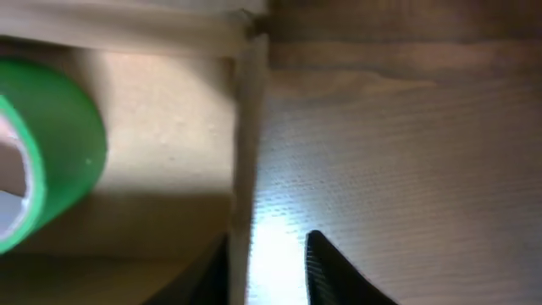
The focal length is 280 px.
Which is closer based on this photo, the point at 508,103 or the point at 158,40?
the point at 158,40

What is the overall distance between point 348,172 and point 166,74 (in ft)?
0.398

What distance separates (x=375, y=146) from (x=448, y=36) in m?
0.073

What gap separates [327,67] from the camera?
0.506 feet

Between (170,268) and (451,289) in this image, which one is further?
(451,289)

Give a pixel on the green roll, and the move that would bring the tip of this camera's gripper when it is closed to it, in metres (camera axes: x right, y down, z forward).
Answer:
(51, 144), offset (-0.096, -0.038, 0.025)

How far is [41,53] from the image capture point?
5.73 inches

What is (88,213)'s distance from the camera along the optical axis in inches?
6.70

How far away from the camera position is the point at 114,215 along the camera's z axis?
0.561 ft

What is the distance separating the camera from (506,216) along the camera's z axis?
0.185 meters

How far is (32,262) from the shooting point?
171 millimetres

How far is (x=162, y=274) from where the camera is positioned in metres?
0.174

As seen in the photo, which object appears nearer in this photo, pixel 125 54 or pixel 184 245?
pixel 125 54

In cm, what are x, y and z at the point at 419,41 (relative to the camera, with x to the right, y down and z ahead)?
(8.5, -6.1, 15.3)

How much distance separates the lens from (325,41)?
15.0 centimetres

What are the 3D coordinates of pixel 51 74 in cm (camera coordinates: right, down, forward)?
(-11.4, -4.0, 14.2)

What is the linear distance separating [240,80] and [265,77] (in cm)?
1.4

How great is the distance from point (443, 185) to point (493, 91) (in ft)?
0.209
